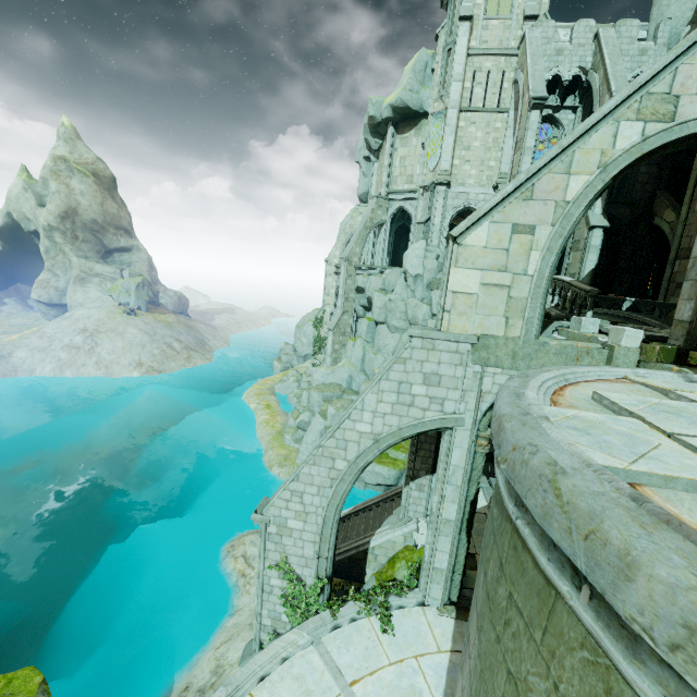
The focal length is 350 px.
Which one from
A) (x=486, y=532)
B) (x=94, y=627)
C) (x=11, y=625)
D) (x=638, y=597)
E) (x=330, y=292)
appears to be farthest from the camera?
(x=330, y=292)

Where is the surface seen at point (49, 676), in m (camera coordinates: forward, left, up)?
(14.30, 12.27, -13.48)

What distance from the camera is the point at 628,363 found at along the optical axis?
25.1ft

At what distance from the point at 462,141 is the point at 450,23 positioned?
26.0 feet

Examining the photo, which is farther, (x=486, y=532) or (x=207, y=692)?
(x=207, y=692)

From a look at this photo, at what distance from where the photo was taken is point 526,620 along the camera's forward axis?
1861 millimetres

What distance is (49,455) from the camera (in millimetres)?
30938

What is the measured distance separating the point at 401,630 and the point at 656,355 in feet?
29.2

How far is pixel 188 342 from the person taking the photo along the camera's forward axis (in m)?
51.8

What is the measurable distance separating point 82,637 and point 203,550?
5.46m

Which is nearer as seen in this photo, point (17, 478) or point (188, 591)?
point (188, 591)

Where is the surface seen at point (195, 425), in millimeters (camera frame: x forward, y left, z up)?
(33000, 14489, -7270)

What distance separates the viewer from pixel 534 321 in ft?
26.4

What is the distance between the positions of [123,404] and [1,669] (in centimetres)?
2606

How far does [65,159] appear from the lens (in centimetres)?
5044

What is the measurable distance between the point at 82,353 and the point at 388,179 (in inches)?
1576

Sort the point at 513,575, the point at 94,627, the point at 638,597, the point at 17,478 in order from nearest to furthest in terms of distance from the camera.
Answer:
1. the point at 638,597
2. the point at 513,575
3. the point at 94,627
4. the point at 17,478

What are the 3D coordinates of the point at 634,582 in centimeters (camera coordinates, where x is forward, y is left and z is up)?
(116, -95, -78)

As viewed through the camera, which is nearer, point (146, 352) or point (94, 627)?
point (94, 627)

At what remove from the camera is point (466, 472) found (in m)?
8.96

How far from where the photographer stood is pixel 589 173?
24.2ft

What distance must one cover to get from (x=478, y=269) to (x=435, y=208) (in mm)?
19730

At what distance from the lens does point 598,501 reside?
1391 millimetres
